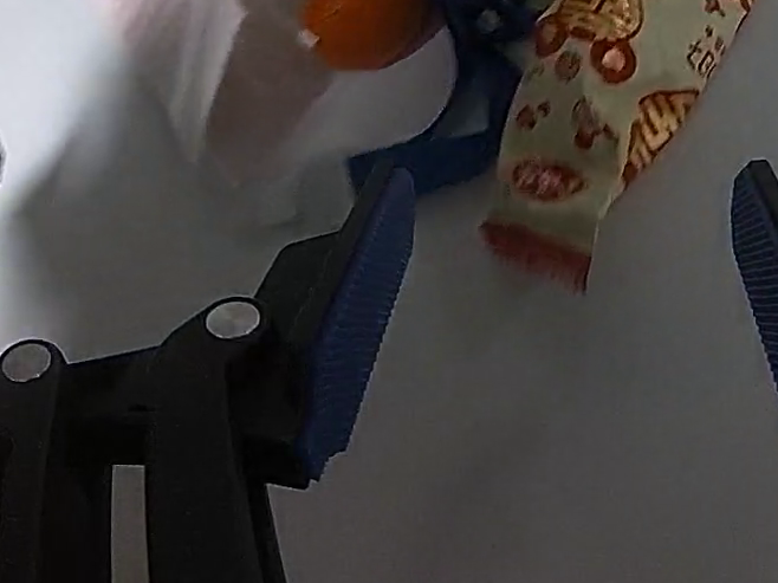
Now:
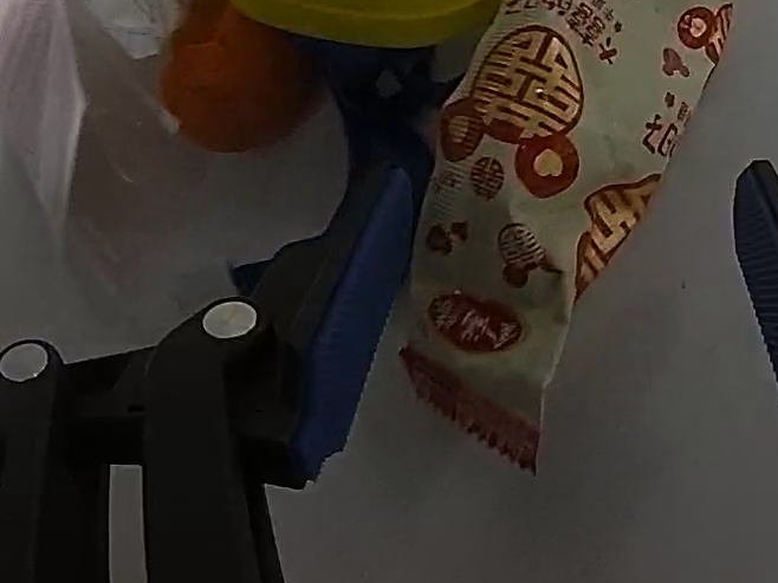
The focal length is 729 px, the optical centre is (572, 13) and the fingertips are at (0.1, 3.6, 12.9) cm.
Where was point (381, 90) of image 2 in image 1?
[481, 26]
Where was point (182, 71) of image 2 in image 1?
out of view
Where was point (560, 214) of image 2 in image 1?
[620, 100]
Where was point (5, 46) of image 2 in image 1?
out of view
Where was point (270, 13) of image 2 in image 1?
out of view
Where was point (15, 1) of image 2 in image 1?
out of view
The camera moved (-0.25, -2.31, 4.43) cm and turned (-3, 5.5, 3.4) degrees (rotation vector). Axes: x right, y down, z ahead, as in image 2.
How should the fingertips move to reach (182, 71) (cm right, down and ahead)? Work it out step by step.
Match in image 1: out of view, so can't triangulate
Estimated depth ≈ 14.9 cm
Right of the camera ≈ -8.9 cm
Down from the camera ≈ 1.3 cm
Offset = (right, down, depth) - fingertips = (-8.9, 1.3, 14.9) - (0.1, 3.6, 12.9) = (-9.0, -2.3, 2.0) cm
Would the fingertips close on that exact spot? no
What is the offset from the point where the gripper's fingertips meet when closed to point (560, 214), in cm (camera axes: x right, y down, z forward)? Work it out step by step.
Match in image 1: (620, 100)
Lens distortion: small
Corrected for the turn = (620, 100) rotated by (3, -5.5, -3.4) degrees = (554, 60)
Parallax in y = 60 - 214 = -154 px
Pixels from centre = 60 - 13 = 47 px
Depth = (focal length × move down - pixels from centre × move ahead) / parallax = (729 × (-2.31) - 47 × 4.43) / (-154) = (-1683.99 - 208.21) / (-154) = -1892.2 / (-154) = 12.3 cm
Right of the camera = (x - centre x) × depth / focal length = (560 - 572) × 12.3 / 729 = -0.2 cm
Down from the camera = (y - centre y) × depth / focal length = (214 - 13) × 12.3 / 729 = 3.4 cm
Offset = (right, down, depth) - fingertips = (-0.2, 3.4, 12.3) - (0.1, 3.6, 12.9) = (-0.3, -0.2, -0.6) cm
Would the fingertips close on that exact spot? yes
